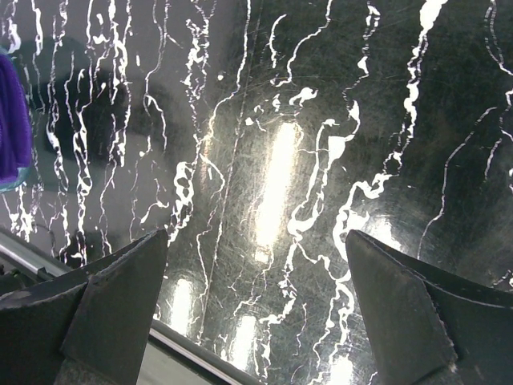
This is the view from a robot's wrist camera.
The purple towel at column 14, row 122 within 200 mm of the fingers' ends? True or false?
False
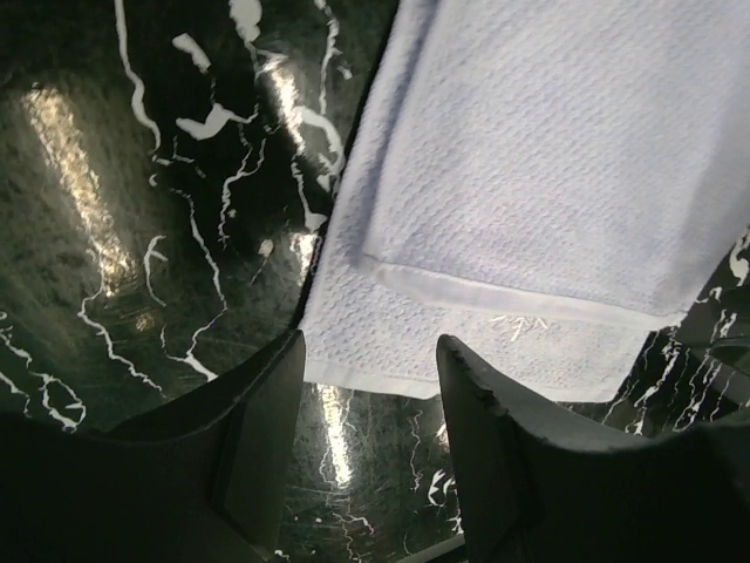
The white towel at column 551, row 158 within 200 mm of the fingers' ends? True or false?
True
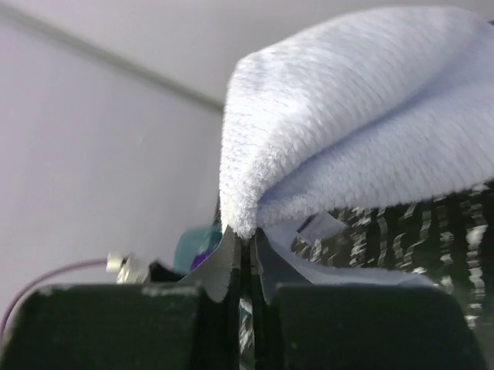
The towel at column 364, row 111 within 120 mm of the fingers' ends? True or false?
True
